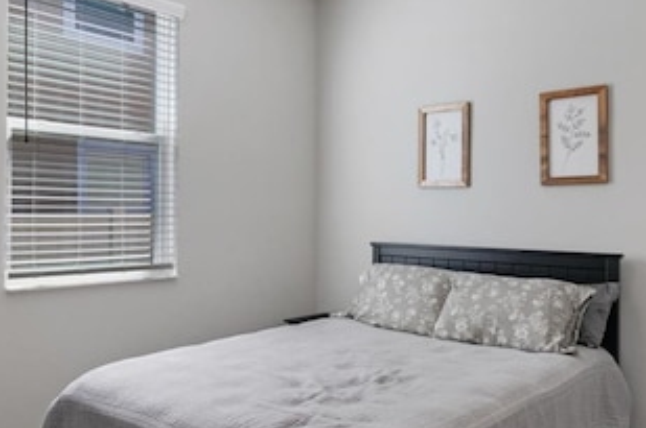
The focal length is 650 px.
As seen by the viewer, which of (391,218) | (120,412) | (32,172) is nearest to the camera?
(120,412)

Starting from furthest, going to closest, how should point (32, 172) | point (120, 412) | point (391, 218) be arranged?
point (391, 218)
point (32, 172)
point (120, 412)

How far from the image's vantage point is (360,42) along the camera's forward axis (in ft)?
14.4

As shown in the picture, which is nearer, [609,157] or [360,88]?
[609,157]

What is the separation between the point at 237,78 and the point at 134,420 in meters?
2.47

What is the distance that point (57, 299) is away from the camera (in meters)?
3.29

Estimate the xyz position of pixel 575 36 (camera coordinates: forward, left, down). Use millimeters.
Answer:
(3356, -1323, -924)

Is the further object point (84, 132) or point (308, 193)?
point (308, 193)

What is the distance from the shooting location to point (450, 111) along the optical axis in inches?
152

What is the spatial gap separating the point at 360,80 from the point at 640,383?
98.7 inches

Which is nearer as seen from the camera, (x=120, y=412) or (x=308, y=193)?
(x=120, y=412)

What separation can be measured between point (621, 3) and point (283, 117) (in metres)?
2.16

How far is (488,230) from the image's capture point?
146 inches

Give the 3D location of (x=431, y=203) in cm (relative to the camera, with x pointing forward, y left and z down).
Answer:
(398, -67, -6)

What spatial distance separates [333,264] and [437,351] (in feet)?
5.62

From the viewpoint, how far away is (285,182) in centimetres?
442

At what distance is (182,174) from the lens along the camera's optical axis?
3.82 m

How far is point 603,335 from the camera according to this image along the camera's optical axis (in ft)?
10.2

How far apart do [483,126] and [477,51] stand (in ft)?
1.45

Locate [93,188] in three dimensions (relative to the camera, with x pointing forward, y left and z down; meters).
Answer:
(3.47, 1.19, -0.13)

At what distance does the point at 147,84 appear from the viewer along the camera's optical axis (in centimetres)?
370

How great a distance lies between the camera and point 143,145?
12.1 ft

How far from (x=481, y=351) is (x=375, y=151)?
5.83ft
